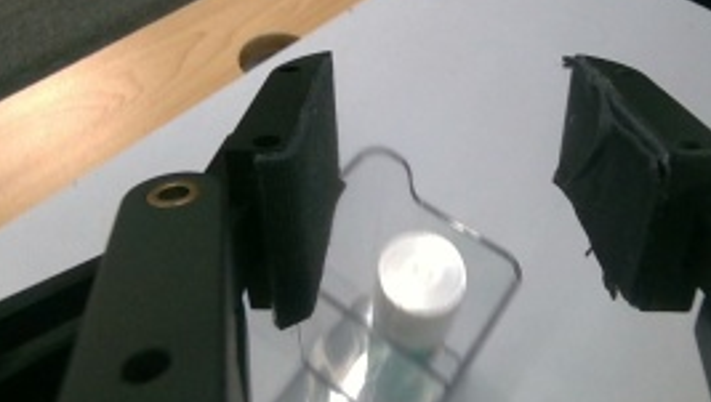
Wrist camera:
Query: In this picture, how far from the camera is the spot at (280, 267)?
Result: 9.0 centimeters
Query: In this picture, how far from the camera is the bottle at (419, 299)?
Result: 15.6 centimeters
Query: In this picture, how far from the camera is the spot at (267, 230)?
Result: 8.7 centimeters
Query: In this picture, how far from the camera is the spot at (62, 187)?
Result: 32.3 centimeters
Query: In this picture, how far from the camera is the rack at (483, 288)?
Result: 26.9 centimeters
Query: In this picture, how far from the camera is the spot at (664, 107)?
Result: 9.0 centimeters
